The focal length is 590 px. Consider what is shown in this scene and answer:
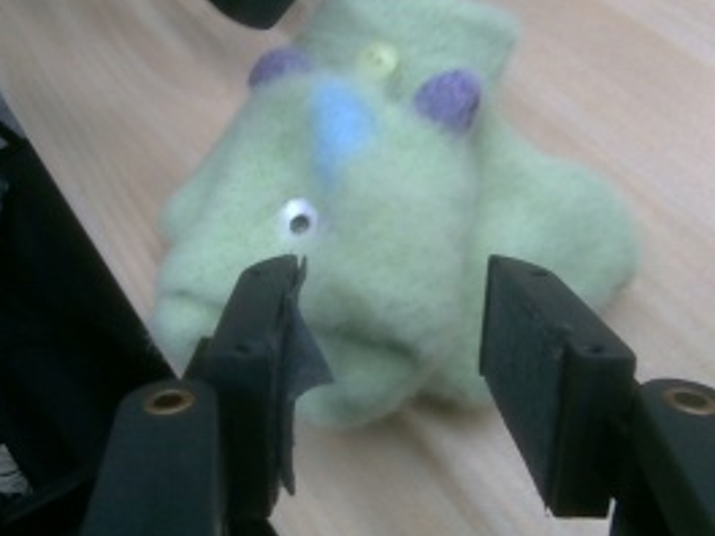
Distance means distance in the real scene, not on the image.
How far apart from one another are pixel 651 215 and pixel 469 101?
7.2 centimetres

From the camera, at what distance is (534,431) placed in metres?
0.079

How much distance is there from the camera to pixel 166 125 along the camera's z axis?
0.196 m

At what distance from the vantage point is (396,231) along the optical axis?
11.5cm

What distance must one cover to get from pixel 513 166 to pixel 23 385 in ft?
0.704

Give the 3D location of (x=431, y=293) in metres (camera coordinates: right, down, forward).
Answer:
(0.013, 0.005, 0.106)

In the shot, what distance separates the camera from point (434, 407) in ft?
0.478

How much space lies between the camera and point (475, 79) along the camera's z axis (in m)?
0.134

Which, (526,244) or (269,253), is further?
(526,244)

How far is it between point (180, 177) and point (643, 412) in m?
0.154

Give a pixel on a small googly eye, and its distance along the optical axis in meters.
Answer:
(301, 220), 0.111 meters

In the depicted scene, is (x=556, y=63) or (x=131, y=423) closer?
(x=131, y=423)

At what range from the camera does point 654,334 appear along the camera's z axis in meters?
0.151

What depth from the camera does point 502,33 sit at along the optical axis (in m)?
0.149

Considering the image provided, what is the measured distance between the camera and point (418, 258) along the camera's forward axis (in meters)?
0.114

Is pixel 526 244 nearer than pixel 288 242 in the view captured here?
No

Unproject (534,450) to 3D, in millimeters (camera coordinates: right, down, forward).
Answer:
(23, 24, 79)
